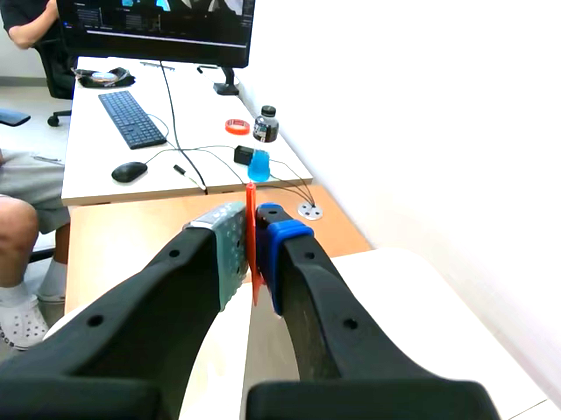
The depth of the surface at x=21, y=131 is 215.3 cm.
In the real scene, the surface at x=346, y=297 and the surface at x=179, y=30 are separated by 130.6 cm, point to point.
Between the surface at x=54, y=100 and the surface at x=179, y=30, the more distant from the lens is the surface at x=54, y=100.
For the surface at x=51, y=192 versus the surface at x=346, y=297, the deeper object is the surface at x=51, y=192.
